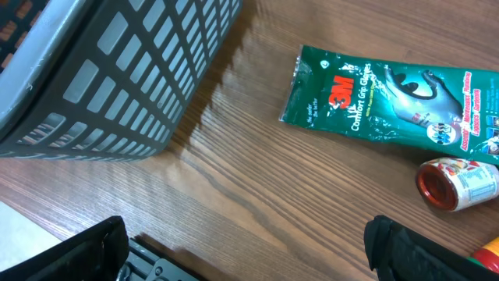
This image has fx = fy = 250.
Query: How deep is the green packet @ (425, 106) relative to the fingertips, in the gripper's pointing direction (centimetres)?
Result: 25.7 cm
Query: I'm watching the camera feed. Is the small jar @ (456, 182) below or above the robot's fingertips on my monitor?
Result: Above
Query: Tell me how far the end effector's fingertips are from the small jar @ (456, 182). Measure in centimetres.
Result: 31.8 cm
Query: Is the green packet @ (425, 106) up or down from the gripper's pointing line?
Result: Down
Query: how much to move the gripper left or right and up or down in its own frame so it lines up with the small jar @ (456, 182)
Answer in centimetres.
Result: 24.5 cm to the right and 10.2 cm down
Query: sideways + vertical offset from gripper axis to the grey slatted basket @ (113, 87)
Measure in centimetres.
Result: 10.0 cm to the left and 2.7 cm up
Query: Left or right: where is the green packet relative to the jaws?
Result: Right
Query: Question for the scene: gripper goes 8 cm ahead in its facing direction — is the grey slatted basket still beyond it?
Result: Yep
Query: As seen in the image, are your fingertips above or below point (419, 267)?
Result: Above
